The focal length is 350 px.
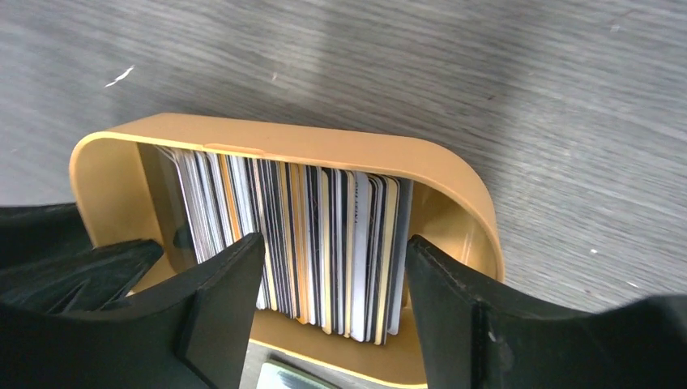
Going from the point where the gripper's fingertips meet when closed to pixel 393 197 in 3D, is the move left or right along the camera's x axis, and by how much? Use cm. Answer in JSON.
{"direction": "right", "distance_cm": 2.3}

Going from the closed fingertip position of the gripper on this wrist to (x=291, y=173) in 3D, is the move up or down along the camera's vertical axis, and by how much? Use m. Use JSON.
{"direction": "up", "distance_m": 0.028}

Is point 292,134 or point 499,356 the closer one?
point 499,356

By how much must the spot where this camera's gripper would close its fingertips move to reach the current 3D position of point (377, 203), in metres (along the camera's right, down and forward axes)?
(0.017, -0.016, -0.019)

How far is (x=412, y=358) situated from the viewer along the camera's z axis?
15.7 cm

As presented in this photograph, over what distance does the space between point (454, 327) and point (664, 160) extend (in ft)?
0.326

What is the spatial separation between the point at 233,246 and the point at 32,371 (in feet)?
0.273

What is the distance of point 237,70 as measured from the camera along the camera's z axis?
15.5 cm

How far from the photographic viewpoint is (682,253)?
130 millimetres

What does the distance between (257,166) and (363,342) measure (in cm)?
9.5

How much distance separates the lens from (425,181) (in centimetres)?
10.5

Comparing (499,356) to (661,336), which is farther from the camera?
(499,356)

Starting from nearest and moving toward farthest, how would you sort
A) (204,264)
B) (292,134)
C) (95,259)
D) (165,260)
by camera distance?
(204,264)
(292,134)
(95,259)
(165,260)

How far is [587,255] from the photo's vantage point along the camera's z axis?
14.2 centimetres

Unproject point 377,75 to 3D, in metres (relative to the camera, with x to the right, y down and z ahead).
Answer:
(0.015, -0.048, 0.137)

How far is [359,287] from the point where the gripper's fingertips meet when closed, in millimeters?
23

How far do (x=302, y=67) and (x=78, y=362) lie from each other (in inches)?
4.95

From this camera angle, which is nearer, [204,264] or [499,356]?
[499,356]

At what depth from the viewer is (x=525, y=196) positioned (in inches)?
5.50

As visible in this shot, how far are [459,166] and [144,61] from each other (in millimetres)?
155

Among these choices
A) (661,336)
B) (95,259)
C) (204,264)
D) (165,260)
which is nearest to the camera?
(661,336)

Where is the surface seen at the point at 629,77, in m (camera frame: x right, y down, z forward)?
(0.094, -0.039, 0.112)

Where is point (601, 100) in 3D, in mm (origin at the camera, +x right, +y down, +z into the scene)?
(89, -33, 117)

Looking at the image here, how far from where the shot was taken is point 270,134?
13.5 cm

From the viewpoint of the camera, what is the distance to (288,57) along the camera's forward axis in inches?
5.72

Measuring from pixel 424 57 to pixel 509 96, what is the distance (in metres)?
0.034

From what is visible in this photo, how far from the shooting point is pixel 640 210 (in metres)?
0.128
